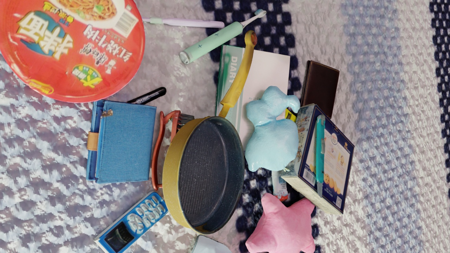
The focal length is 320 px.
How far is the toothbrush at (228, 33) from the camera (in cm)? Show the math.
Edges: (181, 59), (265, 10)
Physical size across the view ~ 19.5 cm
Size in the image = sqrt((265 - 181)**2 + (59 - 10)**2) = 97 px
Depth = focal length * physical size / size in the image = 320 * 19.5 / 97 = 64.3 cm
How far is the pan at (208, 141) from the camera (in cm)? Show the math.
Edges: (245, 34), (229, 220)
Physical size across the view ~ 32.3 cm
Size in the image = sqrt((245 - 229)**2 + (220 - 34)**2) = 187 px
Depth = focal length * physical size / size in the image = 320 * 32.3 / 187 = 55.3 cm
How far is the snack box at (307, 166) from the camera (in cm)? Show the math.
Edges: (301, 106), (342, 213)
Physical size across the view ~ 25.2 cm
Size in the image = sqrt((342 - 301)**2 + (213 - 106)**2) = 115 px
Depth = focal length * physical size / size in the image = 320 * 25.2 / 115 = 70.1 cm
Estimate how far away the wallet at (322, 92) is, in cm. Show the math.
Edges: (337, 69), (329, 117)
Physical size across the view ~ 11.6 cm
Size in the image = sqrt((337 - 329)**2 + (117 - 69)**2) = 49 px
Depth = focal length * physical size / size in the image = 320 * 11.6 / 49 = 75.8 cm
